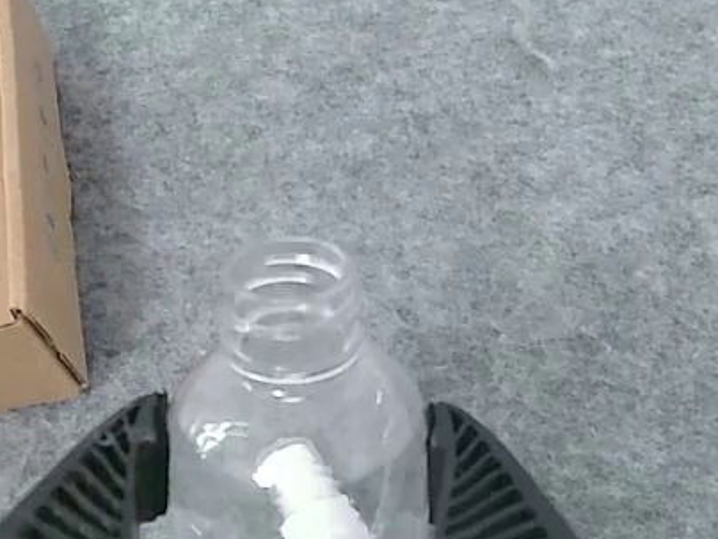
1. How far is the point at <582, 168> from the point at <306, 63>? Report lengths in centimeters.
13.0
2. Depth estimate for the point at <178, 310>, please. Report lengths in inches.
11.5
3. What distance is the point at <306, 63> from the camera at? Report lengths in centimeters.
36.7
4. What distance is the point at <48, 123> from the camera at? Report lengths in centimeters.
31.4
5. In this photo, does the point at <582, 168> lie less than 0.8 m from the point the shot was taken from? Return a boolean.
true
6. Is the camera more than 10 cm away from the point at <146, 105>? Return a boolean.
true
